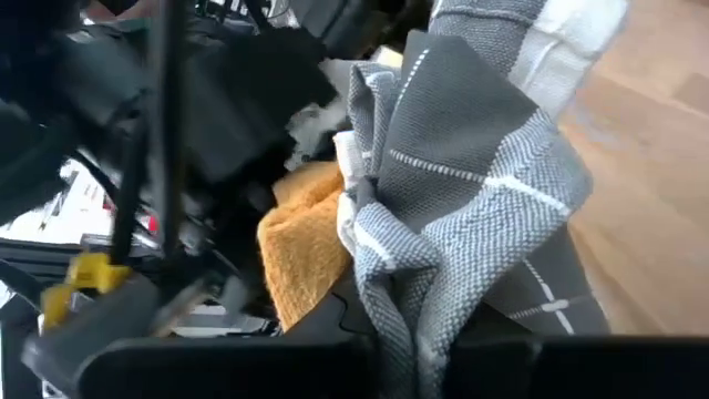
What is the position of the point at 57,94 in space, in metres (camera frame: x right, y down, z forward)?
(-0.124, -0.044, 0.149)

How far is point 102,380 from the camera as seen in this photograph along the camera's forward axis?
36 millimetres

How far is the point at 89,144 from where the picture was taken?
151 millimetres

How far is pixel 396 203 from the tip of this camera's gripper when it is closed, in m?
0.028

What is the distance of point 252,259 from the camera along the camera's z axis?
135mm

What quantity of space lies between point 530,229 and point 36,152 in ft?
0.567

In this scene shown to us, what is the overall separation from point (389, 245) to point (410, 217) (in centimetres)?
1.6

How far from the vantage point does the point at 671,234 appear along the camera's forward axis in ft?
0.621

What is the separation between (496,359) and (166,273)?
110 mm

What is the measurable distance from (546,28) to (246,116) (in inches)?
3.63

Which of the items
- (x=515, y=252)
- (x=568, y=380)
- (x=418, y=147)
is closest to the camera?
(x=568, y=380)

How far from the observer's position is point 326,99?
0.441 feet

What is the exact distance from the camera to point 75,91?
0.149m

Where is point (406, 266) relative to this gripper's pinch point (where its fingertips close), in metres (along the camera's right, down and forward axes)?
(0.000, -0.006, -0.039)

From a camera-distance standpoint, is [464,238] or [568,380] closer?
[568,380]

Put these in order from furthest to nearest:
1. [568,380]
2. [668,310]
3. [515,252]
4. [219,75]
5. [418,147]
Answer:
[668,310] > [219,75] > [418,147] > [515,252] > [568,380]

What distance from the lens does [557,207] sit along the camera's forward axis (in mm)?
65

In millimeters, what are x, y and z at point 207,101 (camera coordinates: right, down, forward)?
(-49, -33, 121)

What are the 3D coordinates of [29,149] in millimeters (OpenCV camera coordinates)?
(-124, -20, 137)

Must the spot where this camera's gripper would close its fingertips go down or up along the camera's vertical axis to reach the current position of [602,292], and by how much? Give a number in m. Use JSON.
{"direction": "down", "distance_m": 0.036}

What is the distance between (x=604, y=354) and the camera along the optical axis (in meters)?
0.034

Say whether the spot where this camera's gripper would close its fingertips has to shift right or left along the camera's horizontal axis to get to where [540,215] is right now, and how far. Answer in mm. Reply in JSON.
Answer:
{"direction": "right", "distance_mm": 24}

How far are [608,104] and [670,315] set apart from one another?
129mm

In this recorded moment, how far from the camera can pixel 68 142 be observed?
0.486 feet

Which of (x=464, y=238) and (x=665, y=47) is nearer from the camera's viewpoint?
(x=464, y=238)

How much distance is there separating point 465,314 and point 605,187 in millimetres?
213
